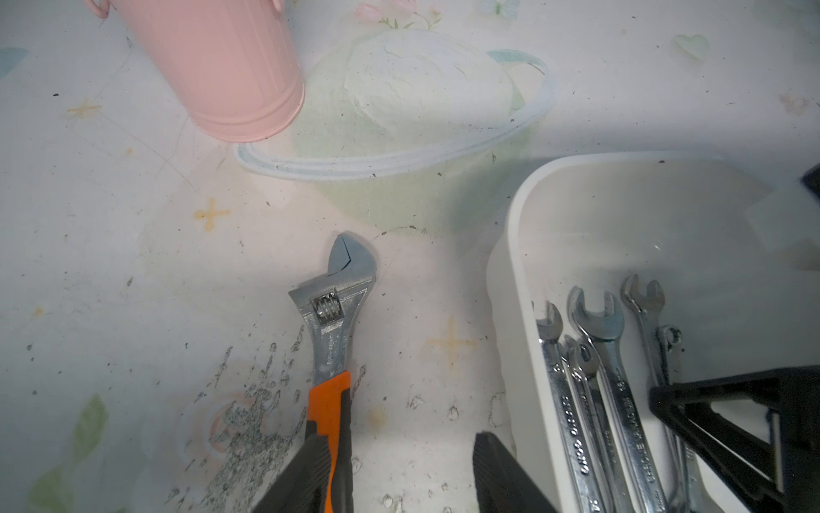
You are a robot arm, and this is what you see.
The lateral offset of the small wrench @ (602,328) from the gripper fingertips is 13.7 centimeters to the right.
The lateral offset of the pink cup from the gripper fingertips is 10.3 centimeters to the left.
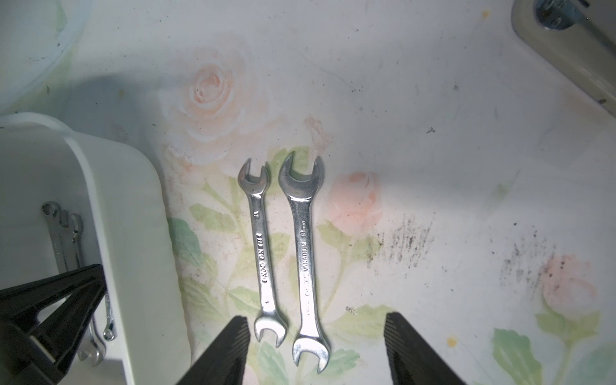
The lateral offset of the wrench @ (300,187) from the gripper fingertips is 0.9 centimeters to the left.
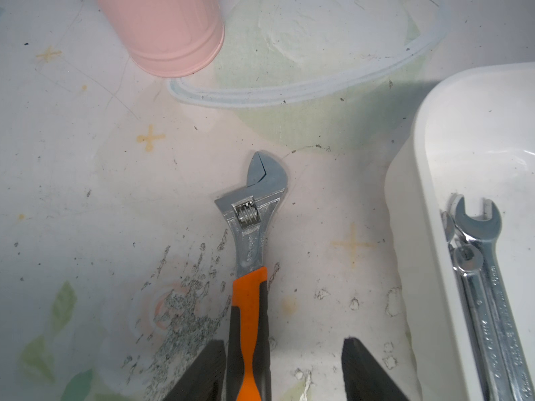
The lateral offset of the pink cup from the gripper fingertips is 8.5 centimeters to the left.
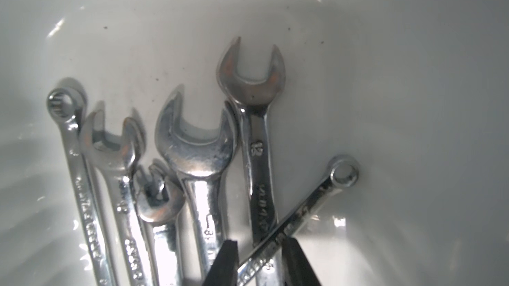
The lateral offset of the steel wrench @ (160,198) from the gripper fingertips is 4.6 centimeters to the left.
